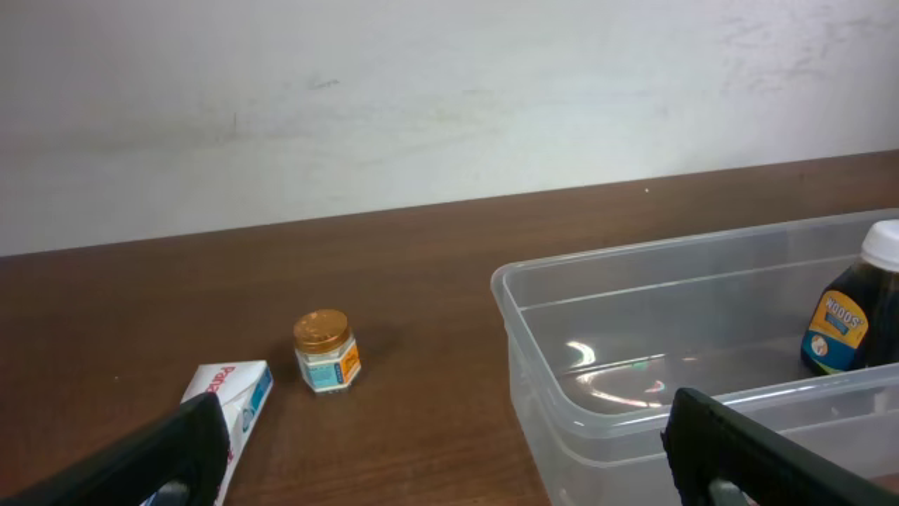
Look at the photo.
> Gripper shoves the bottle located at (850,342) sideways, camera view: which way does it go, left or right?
right
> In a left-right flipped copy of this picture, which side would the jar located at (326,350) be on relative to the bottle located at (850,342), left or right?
right
